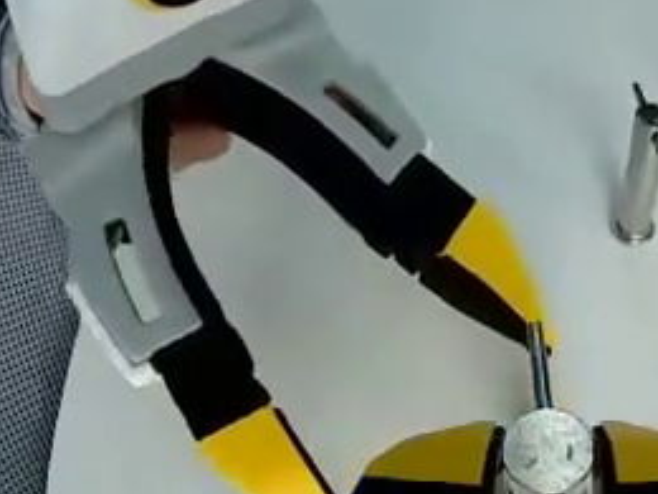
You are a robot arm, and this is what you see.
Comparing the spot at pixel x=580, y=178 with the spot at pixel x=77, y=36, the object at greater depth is the spot at pixel x=580, y=178.
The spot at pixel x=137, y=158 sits 127 millimetres from the camera.
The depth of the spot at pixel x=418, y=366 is 187 millimetres.
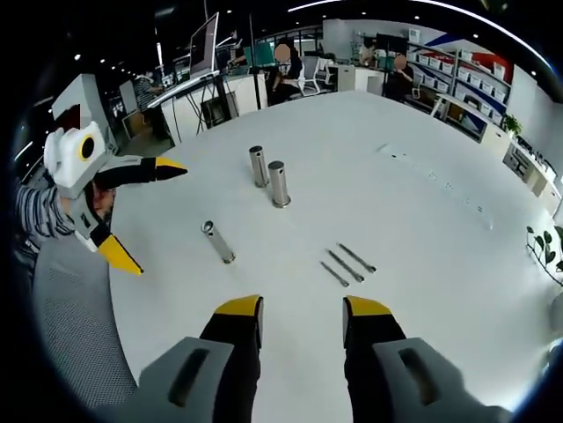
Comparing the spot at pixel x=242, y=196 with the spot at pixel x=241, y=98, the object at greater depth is the spot at pixel x=241, y=98.
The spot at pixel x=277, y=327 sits 152 millimetres from the camera.
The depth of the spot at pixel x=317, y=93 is 2088 millimetres.
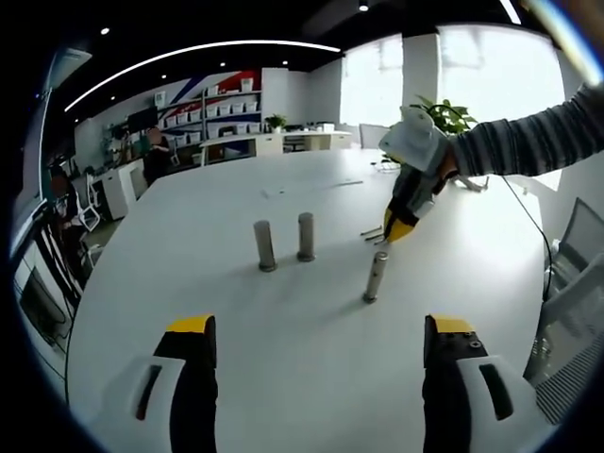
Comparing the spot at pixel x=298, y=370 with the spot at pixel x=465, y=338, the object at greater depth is the spot at pixel x=298, y=370.
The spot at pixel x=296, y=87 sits 4588 millimetres from the camera.
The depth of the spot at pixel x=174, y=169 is 3019 millimetres.
